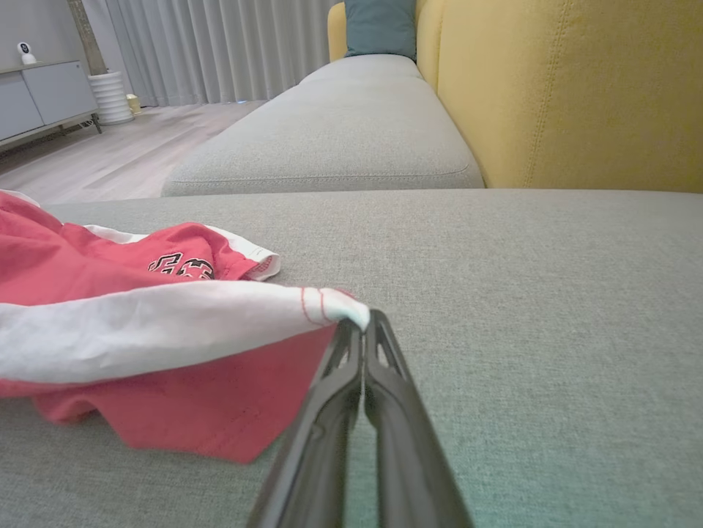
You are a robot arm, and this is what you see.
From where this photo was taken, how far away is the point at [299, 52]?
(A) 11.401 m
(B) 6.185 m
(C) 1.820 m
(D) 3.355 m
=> D
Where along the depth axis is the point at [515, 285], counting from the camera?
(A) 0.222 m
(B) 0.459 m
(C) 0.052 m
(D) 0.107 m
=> A
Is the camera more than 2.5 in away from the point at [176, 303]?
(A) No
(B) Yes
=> B
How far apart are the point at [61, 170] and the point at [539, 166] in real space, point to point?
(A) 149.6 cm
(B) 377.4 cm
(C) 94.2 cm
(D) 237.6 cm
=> D
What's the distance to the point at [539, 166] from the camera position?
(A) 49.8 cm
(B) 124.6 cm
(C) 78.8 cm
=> A
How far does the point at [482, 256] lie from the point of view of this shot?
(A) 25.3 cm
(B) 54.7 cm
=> A
